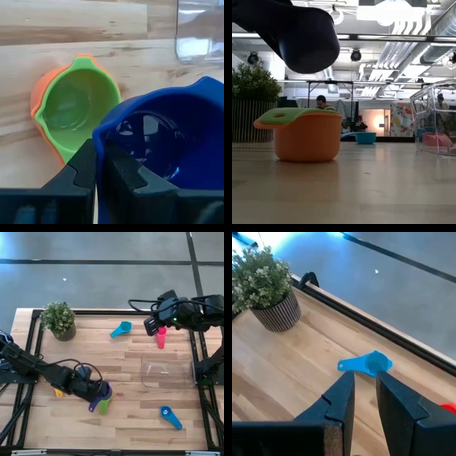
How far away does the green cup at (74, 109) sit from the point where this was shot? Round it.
23 centimeters
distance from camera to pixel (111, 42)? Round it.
25 centimeters
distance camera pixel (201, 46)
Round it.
35 centimeters
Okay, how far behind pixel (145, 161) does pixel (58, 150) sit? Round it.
4 centimeters
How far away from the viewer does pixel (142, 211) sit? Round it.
5 centimeters
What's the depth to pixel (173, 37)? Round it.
31 centimeters
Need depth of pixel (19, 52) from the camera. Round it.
19 centimeters
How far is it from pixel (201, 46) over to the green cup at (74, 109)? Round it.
24 centimeters
